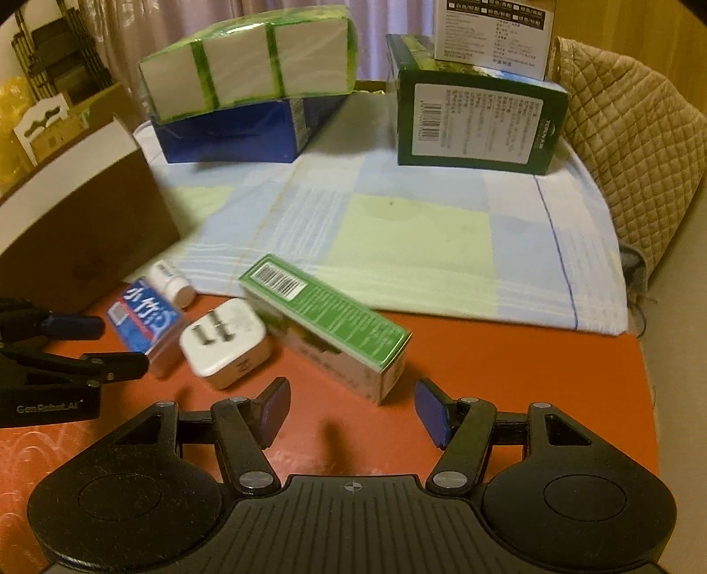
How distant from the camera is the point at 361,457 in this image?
0.193 metres

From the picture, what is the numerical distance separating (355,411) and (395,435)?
31 mm

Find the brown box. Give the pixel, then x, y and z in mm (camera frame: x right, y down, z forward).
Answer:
[89, 230], at (-247, -70, 231)

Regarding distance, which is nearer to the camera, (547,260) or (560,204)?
(547,260)

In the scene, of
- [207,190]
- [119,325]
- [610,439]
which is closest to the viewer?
[610,439]

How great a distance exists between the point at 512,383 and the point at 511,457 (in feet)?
0.193

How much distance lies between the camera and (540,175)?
361 mm

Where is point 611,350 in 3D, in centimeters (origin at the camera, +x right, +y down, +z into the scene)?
(22.6, 4.0, 22.1)

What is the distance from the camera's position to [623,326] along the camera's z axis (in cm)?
23.0

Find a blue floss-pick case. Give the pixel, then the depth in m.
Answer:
(144, 325), 0.223 m

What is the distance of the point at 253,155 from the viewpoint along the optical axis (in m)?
0.386

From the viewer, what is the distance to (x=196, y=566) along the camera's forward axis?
0.033m

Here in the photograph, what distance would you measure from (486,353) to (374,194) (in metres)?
0.205

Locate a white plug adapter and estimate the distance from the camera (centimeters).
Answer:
[226, 342], 21.7 centimeters

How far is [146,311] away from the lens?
0.231 metres

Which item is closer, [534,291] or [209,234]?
[534,291]

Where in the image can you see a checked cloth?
[398, 230]

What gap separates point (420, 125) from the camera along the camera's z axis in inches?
12.87

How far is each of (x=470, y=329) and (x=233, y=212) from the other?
0.269 metres

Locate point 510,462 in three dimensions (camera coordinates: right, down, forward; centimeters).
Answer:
(9.9, 9.9, 17.3)

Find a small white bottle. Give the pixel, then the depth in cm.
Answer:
[170, 278], 25.9 cm

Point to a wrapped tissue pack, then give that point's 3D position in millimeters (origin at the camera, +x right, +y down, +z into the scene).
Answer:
(248, 66), at (-113, -259, 278)

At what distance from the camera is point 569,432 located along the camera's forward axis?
0.069 m
